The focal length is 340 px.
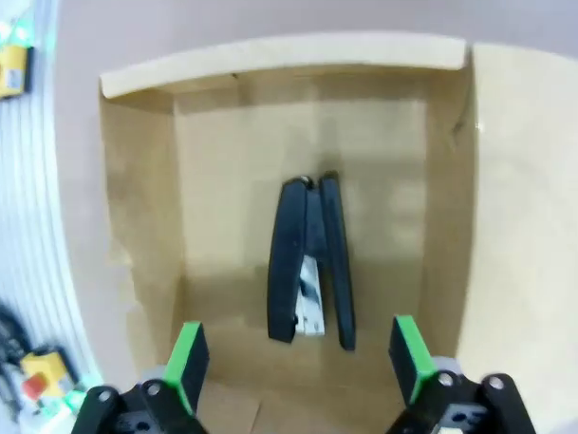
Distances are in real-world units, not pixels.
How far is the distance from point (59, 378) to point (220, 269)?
0.441 m

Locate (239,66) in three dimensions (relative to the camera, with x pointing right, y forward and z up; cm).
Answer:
(-2.2, 14.0, 6.6)

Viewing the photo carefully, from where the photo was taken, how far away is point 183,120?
23.6cm

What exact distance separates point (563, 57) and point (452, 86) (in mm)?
64

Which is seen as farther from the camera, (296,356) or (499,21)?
(296,356)

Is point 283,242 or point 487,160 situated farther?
point 283,242

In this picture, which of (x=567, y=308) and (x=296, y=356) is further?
(x=296, y=356)

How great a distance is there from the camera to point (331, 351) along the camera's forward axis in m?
0.255

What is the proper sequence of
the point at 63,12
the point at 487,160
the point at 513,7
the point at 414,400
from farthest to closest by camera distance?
the point at 63,12, the point at 513,7, the point at 487,160, the point at 414,400

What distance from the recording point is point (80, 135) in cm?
25.0

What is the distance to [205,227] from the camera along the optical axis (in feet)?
0.815

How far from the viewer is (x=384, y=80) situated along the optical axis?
20.9cm

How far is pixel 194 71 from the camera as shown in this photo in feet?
0.468

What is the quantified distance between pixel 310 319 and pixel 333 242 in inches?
2.40

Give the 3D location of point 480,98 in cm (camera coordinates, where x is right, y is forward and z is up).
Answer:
(8.2, 12.7, 5.2)

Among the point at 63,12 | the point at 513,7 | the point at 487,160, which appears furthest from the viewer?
the point at 63,12

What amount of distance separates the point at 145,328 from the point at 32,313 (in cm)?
46.8

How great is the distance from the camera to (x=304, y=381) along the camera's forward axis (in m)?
0.264

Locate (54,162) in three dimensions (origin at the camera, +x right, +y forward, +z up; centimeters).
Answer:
(-33.2, 40.5, 7.9)

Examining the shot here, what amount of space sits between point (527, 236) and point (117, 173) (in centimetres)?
21.3

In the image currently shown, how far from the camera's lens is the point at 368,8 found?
0.201m

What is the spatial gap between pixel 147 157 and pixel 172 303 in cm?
10.3

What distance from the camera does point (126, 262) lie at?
181 mm
